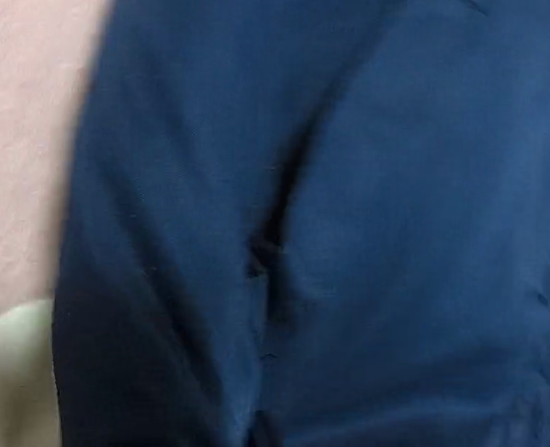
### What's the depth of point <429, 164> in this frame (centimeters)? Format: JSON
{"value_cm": 14.2}

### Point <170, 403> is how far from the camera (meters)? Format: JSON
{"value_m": 0.096}

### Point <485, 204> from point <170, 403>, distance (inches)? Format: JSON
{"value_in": 5.2}

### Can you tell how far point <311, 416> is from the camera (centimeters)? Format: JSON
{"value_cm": 12.4}

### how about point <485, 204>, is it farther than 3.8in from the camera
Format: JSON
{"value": true}

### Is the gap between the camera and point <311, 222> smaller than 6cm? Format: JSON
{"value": false}

